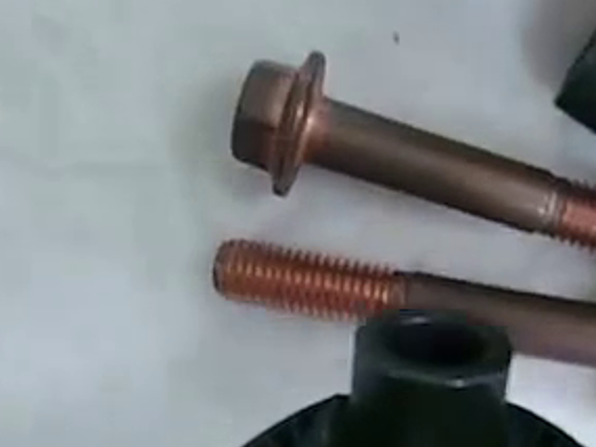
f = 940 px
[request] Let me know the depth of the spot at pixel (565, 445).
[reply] About 4.6 inches.
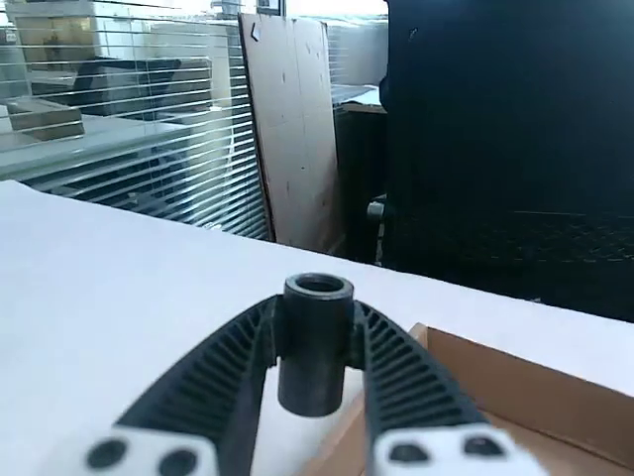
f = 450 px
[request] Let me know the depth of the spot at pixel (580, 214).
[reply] About 23.6 inches.
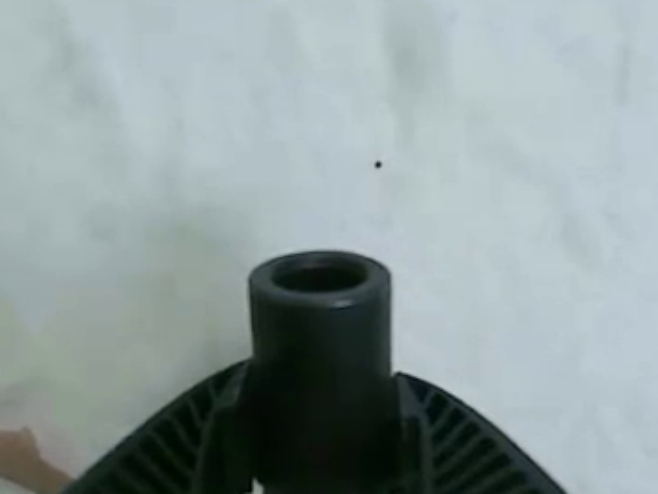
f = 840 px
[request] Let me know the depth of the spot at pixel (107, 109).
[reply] About 5.8 inches.
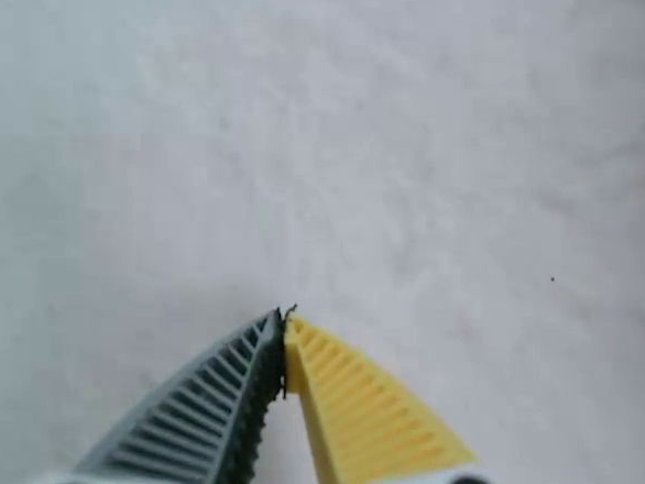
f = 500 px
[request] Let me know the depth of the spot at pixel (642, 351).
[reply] About 5.7 inches.
